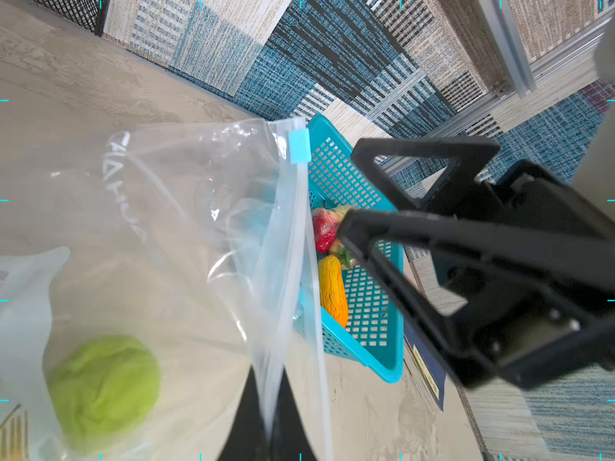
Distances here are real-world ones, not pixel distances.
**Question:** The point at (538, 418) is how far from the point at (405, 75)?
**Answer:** That's roughly 73.0 cm.

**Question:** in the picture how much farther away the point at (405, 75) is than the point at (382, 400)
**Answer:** 14.4 cm, approximately.

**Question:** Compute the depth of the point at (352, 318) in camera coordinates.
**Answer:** The camera is 42.4 cm from the point at (352, 318).

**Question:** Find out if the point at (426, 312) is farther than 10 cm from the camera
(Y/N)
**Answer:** Y

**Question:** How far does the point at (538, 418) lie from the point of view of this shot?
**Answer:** Around 61.8 cm.

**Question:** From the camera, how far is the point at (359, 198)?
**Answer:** Roughly 56.9 cm from the viewpoint.

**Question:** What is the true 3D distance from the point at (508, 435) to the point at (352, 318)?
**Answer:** ~51.3 cm

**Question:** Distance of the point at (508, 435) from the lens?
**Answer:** Looks like 64.6 cm.

